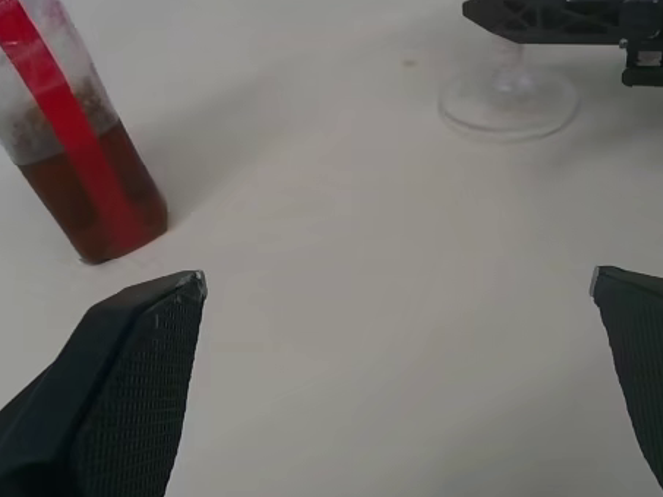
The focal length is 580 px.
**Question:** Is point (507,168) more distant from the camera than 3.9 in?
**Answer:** Yes

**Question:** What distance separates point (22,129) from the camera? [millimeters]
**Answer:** The depth is 199 mm.

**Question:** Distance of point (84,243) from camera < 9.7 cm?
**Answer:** No

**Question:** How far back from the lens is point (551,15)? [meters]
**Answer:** The camera is 0.214 m from point (551,15).

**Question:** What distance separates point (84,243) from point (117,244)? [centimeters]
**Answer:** About 1.3 cm.

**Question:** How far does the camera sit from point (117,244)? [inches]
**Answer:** The camera is 9.5 in from point (117,244).

